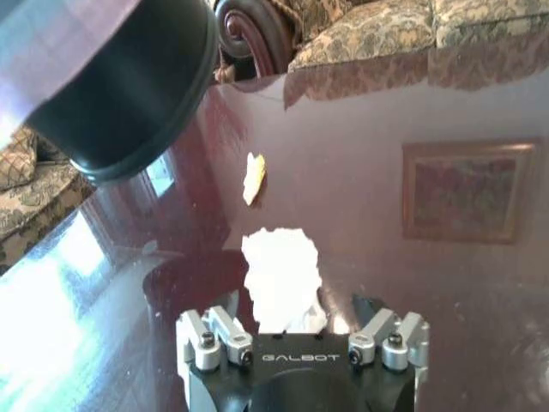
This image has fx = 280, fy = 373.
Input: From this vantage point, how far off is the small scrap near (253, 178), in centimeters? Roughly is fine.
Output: about 40 centimeters
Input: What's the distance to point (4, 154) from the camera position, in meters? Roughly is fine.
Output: about 0.84 meters
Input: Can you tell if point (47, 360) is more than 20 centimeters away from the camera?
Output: yes
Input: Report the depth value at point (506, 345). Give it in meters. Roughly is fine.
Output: about 0.19 meters
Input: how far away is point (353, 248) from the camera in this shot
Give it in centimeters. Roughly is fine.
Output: about 29 centimeters
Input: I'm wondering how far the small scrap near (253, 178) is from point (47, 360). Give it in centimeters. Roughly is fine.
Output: about 28 centimeters
